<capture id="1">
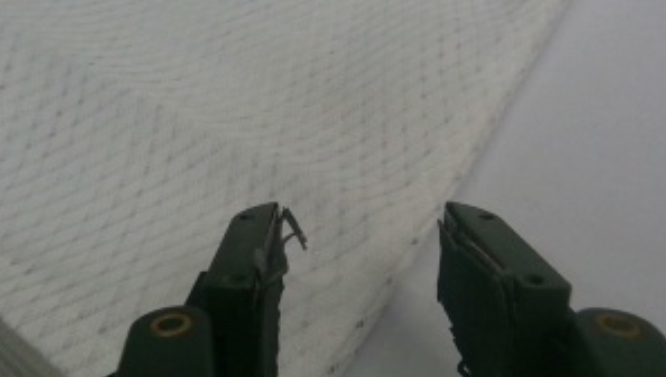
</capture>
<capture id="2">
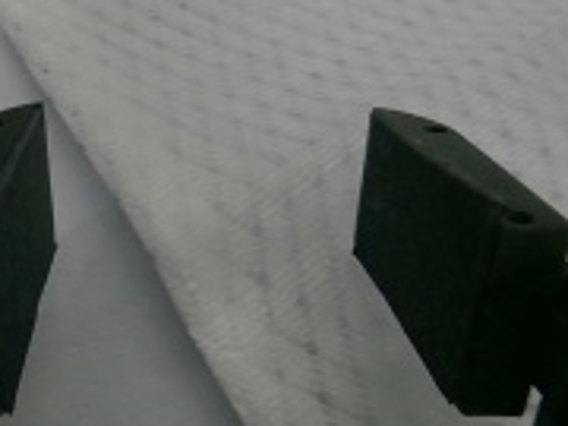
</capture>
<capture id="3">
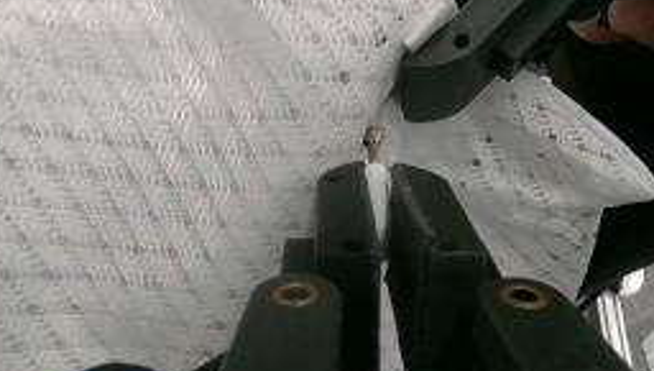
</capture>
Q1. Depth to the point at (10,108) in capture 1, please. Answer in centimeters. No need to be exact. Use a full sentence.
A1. The z-distance from the camera to the point at (10,108) in capture 1 is 15 centimetres.

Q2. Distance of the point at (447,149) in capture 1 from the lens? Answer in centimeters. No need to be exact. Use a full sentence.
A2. In camera coordinates, the point at (447,149) in capture 1 has a depth of 15 centimetres.

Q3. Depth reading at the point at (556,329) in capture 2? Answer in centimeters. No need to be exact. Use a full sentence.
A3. The scene depth at the point at (556,329) in capture 2 is 8 centimetres.

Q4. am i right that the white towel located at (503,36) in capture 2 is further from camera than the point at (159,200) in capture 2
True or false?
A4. true

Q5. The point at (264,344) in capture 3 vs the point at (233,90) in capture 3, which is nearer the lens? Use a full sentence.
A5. Out of the point at (264,344) in capture 3 and the point at (233,90) in capture 3, closest to the camera is the point at (264,344) in capture 3.

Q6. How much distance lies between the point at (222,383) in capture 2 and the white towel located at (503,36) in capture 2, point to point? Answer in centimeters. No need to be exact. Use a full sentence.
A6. The direct distance between the point at (222,383) in capture 2 and the white towel located at (503,36) in capture 2 works out to 10 centimetres.

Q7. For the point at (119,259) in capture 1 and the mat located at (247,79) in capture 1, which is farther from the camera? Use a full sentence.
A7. Measured from the camera, the farther of the point at (119,259) in capture 1 and the mat located at (247,79) in capture 1 is the mat located at (247,79) in capture 1.

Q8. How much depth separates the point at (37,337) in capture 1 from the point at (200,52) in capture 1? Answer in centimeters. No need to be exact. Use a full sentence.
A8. The distance from the camera to the point at (200,52) in capture 1 exceeds that to the point at (37,337) in capture 1 by 8 centimetres.

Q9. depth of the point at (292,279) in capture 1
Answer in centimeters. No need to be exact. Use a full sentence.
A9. From the lens, the point at (292,279) in capture 1 is about 12 centimetres away.

